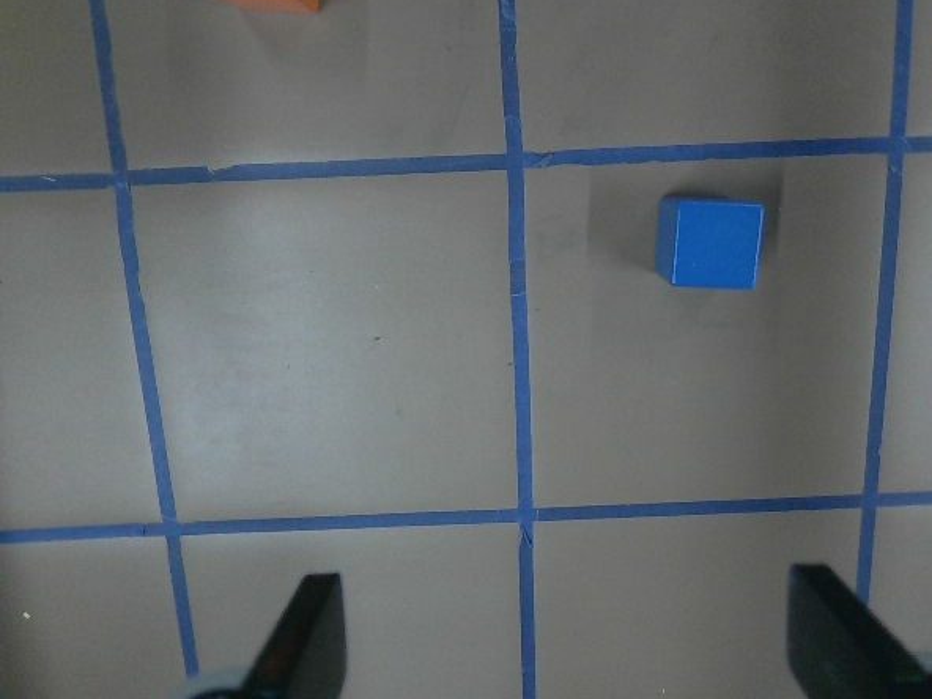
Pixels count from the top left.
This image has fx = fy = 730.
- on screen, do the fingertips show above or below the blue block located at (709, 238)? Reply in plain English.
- The fingertips appear below the blue block located at (709, 238) in the image.
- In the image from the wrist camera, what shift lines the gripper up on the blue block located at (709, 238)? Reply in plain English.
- Getting the TCP in line with the blue block located at (709, 238) takes 10.2cm right and 8.1cm up.
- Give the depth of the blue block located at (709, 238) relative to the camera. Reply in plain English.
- Looking through the camera, the blue block located at (709, 238) is about 41.5cm away.
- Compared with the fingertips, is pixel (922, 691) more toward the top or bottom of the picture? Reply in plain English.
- Pixel (922, 691) is closer to the bottom edge than the fingertips.
